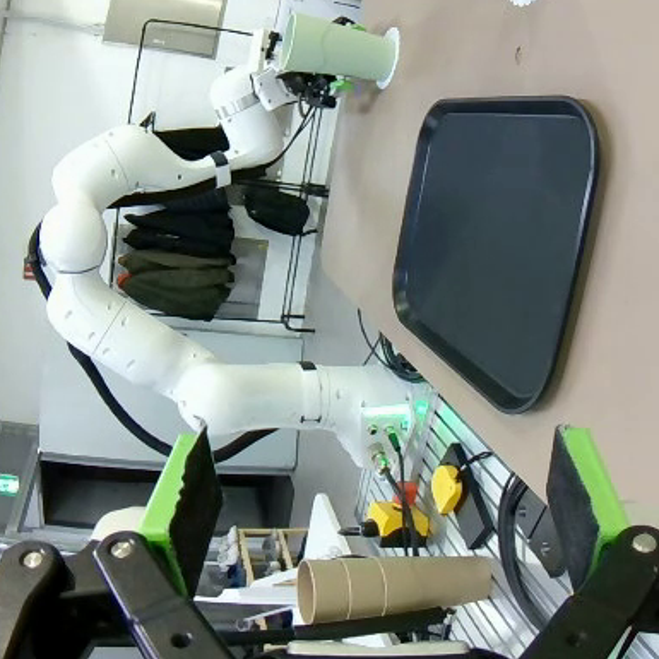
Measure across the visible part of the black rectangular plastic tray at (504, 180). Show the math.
Physical span: about 26.5 cm
Opposite edges: (466, 378), (519, 97)
Span in the image = sqrt((519 - 466)^2 + (378 - 97)^2) = 286 px
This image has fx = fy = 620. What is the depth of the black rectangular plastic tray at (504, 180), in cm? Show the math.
Distance = focal length * physical span / span in the image = 620 * 26.5 / 286 = 57.4 cm
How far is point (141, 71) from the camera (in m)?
3.918
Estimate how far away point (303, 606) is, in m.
0.706
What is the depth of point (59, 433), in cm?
419.5
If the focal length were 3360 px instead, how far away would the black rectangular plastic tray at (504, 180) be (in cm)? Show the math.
Distance = focal length * physical span / span in the image = 3360 * 26.5 / 286 = 311.3 cm
